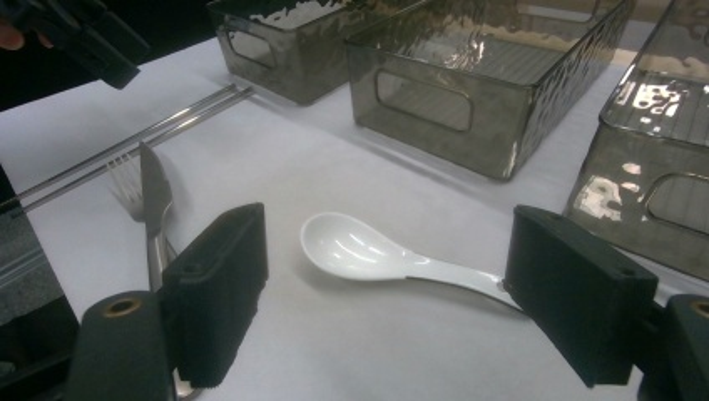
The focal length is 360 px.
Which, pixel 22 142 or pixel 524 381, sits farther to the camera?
pixel 22 142

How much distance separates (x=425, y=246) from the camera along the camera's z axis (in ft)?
0.756

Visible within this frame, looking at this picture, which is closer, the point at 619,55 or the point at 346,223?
the point at 346,223

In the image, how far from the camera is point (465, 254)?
0.223m

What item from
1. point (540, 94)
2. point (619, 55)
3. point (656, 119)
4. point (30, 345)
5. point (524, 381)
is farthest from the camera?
point (619, 55)

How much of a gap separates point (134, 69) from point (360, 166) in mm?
190

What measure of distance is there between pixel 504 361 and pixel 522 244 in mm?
113

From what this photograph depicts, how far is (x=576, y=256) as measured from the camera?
73 mm

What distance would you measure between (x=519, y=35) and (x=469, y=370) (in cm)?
41.0

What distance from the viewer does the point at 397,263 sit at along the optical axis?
21.1 centimetres

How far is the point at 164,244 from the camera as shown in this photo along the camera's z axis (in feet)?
0.776

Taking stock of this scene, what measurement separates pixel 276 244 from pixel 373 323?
0.085 m

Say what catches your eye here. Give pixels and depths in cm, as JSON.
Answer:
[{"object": "white ceramic spoon", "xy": [355, 246], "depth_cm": 22.0}, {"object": "fork", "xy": [124, 179], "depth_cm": 30.9}, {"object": "knife", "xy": [154, 191], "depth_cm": 26.9}]

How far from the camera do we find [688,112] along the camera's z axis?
1.005 ft

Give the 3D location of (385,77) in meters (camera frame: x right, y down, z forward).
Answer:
(0.025, -0.095, 0.277)

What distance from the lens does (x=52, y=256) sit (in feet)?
0.828

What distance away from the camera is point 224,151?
0.324 metres

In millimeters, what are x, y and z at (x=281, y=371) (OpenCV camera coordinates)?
(-36, 86, 182)
